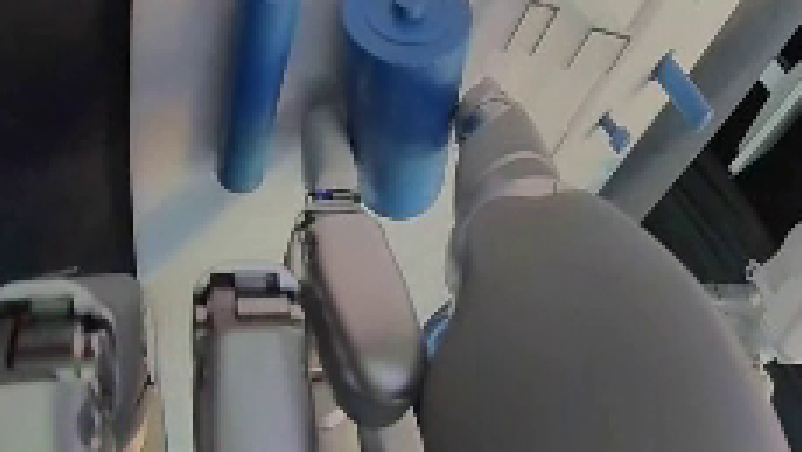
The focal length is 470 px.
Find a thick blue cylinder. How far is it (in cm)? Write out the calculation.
Pixel: (404, 85)
Edge pixels: (344, 91), (460, 91)
Size in the image = 460 - 344 = 116 px
True size: about 2.8 cm
Distance from the camera = focal length * true size / size in the image = 470 * 2.8 / 116 = 11.3 cm
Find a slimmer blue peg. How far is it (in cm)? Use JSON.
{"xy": [253, 75], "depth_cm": 9.8}
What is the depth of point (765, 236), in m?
2.09
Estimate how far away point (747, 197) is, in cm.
213.5
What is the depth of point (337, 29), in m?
0.12
